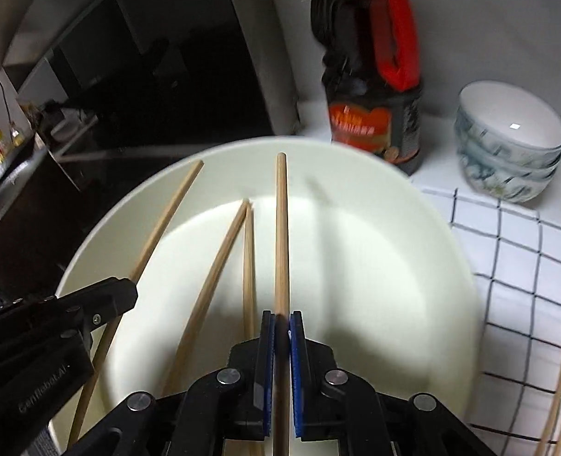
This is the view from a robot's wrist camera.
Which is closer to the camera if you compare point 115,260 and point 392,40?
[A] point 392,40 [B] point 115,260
A
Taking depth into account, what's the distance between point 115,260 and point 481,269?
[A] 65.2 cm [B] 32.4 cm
B
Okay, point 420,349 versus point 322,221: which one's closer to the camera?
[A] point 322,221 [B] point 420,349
B
